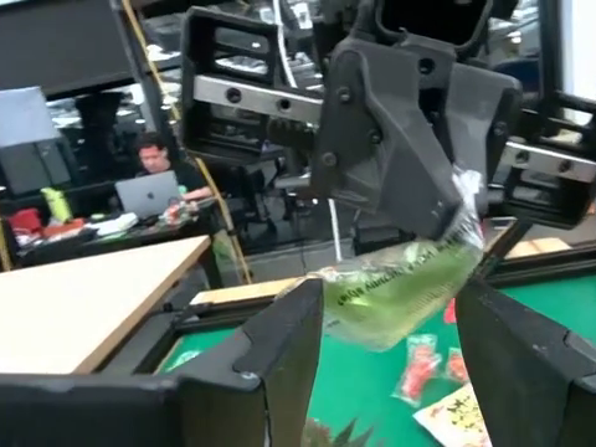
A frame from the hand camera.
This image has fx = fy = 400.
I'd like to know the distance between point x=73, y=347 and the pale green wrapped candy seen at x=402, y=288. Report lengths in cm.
Just about 75.3 cm.
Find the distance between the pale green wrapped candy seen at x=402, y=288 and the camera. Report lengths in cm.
The camera is 10.2 cm from the pale green wrapped candy seen at x=402, y=288.
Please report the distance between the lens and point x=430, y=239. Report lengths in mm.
Depth: 99 mm.
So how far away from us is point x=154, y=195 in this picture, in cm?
Looks like 229.5 cm.
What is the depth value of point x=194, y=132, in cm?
About 17.6 cm from the camera.
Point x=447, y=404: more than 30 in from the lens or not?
no
